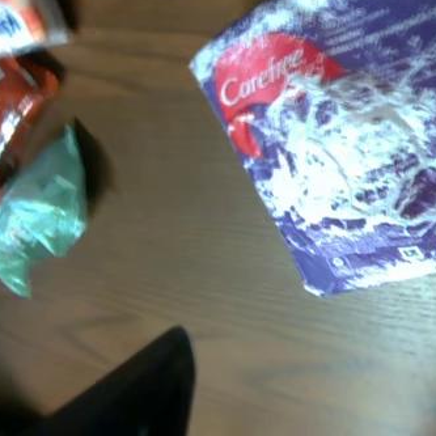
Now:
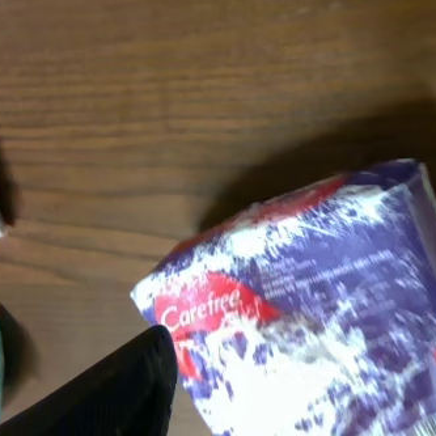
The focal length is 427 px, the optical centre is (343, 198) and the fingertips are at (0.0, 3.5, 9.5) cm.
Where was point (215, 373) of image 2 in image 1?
[276, 148]
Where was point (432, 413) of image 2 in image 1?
out of view
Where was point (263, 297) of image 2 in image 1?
[328, 54]
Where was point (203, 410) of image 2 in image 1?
[264, 193]
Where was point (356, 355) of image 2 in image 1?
[427, 121]
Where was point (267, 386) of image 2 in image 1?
[330, 150]
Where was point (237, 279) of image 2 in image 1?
[300, 36]
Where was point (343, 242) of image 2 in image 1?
out of view
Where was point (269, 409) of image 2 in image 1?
[331, 178]
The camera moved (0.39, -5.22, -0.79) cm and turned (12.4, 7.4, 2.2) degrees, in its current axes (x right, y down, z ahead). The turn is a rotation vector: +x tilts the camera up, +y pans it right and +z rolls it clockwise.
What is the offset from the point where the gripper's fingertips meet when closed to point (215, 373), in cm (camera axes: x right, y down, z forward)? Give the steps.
In image 1: (276, 148)
Lens distortion: small
Without the rotation = (276, 148) rotated by (-12.4, -7.4, -2.2) degrees = (218, 245)
Parallax in y = 245 - 373 = -128 px
Pixels from centre = 245 - 198 = 47 px
Depth = (focal length * move down - pixels from centre * move ahead) / parallax = (427 * (-5.22) - 47 * (-0.79)) / (-128) = (-2228.94 - (-37.13)) / (-128) = -2191.81 / (-128) = 17.1 cm
Right of the camera = (x - centre x) * depth / focal length = (215 - 343) * 17.1 / 427 = -5.1 cm
Down from the camera = (y - centre y) * depth / focal length = (373 - 198) * 17.1 / 427 = 7.0 cm
From the fingertips = (right, down, depth) - fingertips = (-5.1, 7.0, 17.1) - (0.0, 3.5, 9.5) = (-5.1, 3.5, 7.6) cm
Would the fingertips close on that exact spot? no
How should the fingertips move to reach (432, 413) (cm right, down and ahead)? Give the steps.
In image 1: out of view, so can't triangulate
Depth: about 15.7 cm
Right of the camera = (x - centre x) * depth / focal length = (432 - 343) * 15.7 / 427 = 3.3 cm
Down from the camera = (y - centre y) * depth / focal length = (413 - 198) * 15.7 / 427 = 7.9 cm
From the fingertips = (right, down, depth) - fingertips = (3.3, 7.9, 15.7) - (0.0, 3.5, 9.5) = (3.3, 4.4, 6.2) cm
Would the fingertips close on that exact spot? no
